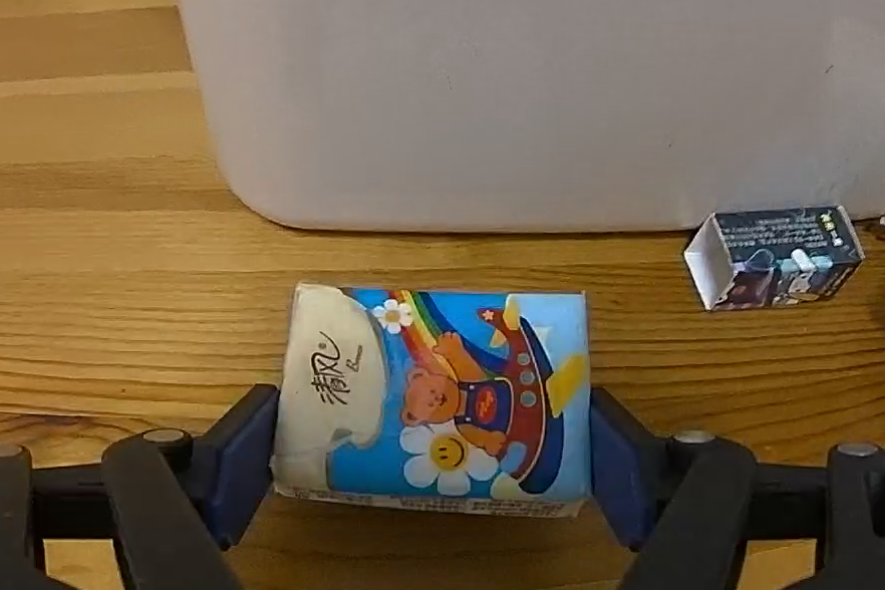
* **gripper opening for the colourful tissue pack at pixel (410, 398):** 0.059m
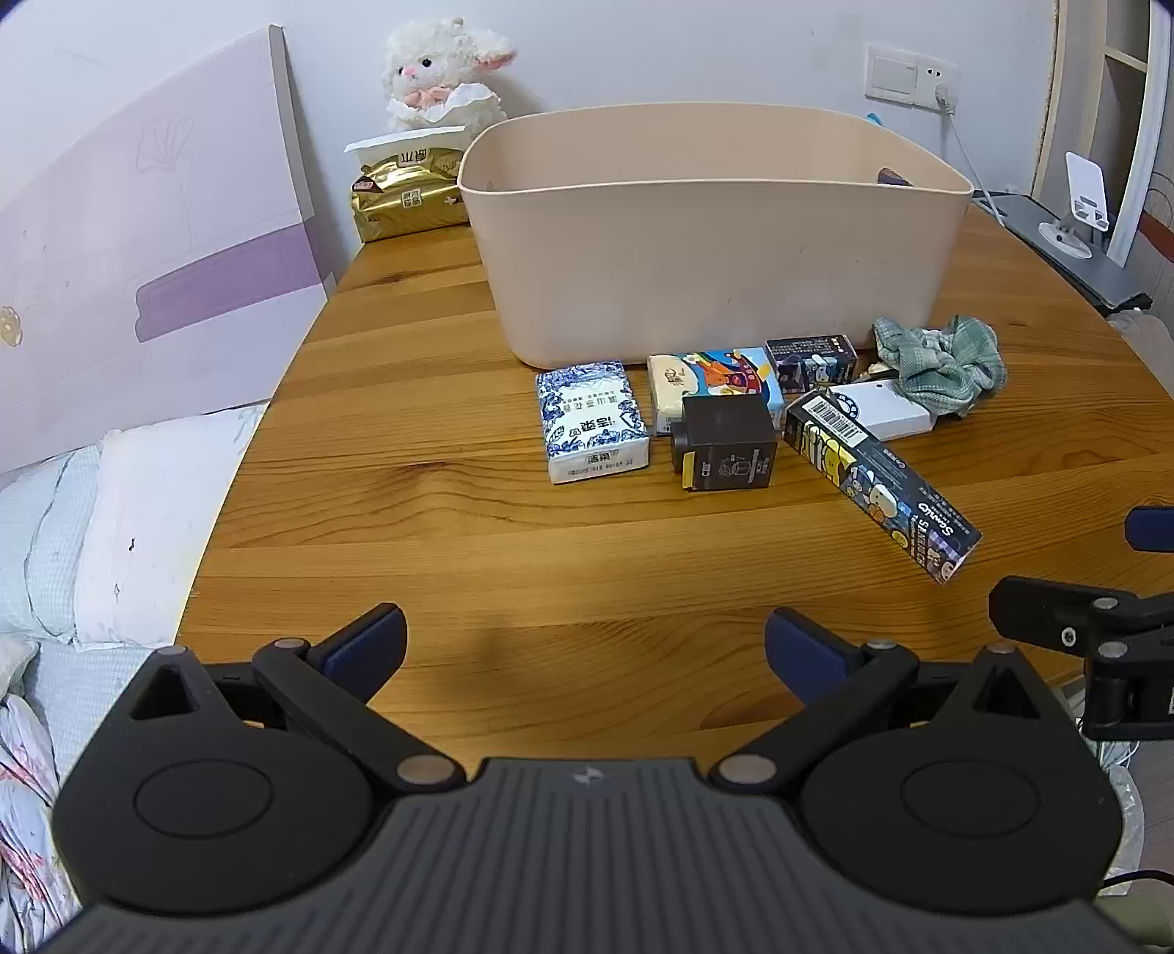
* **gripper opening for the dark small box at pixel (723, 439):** 0.046m
